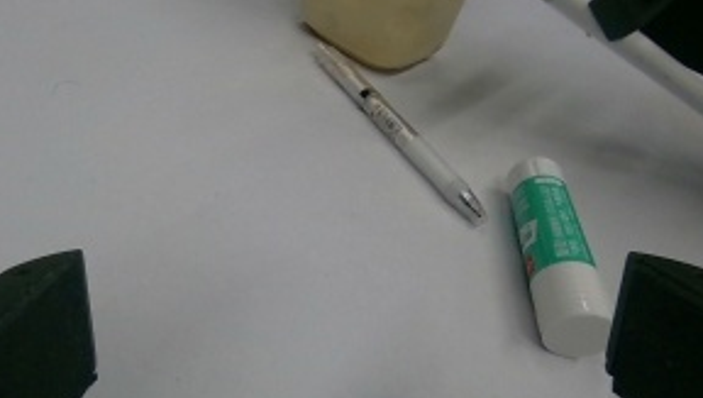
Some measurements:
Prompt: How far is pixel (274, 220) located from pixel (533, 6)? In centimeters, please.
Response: They're about 43.2 centimeters apart.

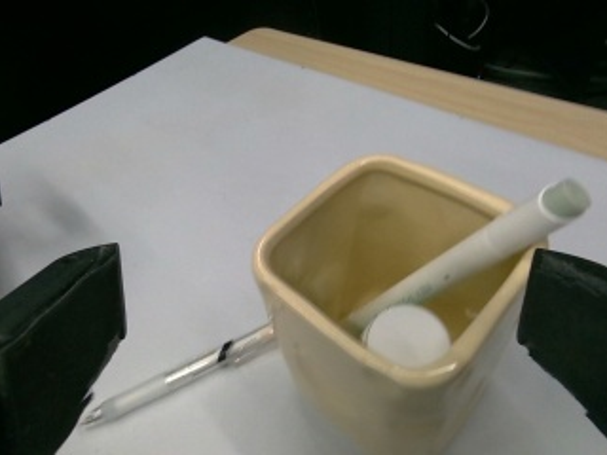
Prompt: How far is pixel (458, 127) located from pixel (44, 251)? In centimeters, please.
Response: They're about 36.3 centimeters apart.

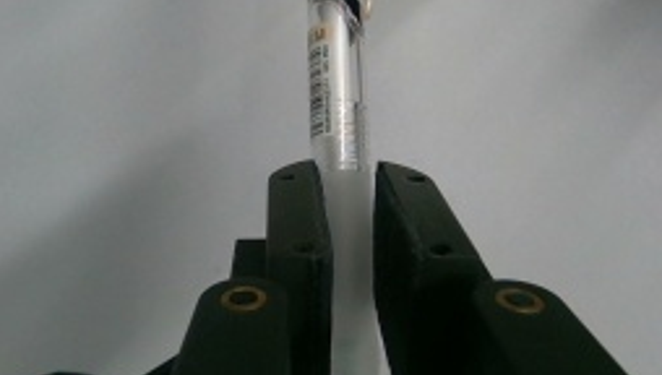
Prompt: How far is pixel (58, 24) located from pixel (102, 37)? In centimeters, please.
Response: They're about 1.2 centimeters apart.

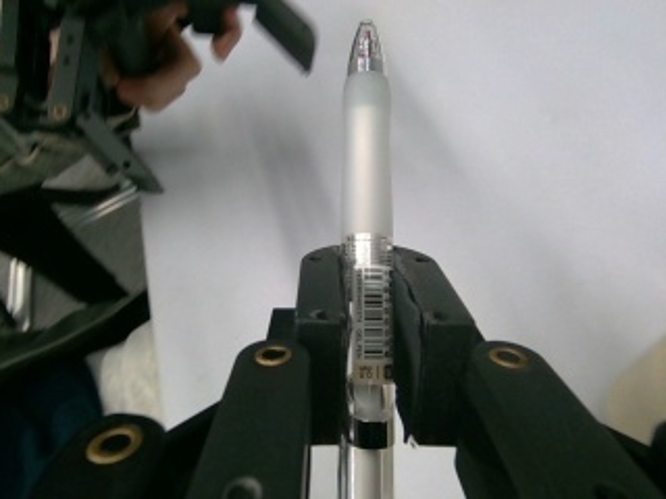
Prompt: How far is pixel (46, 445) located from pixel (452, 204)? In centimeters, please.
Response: They're about 37.3 centimeters apart.

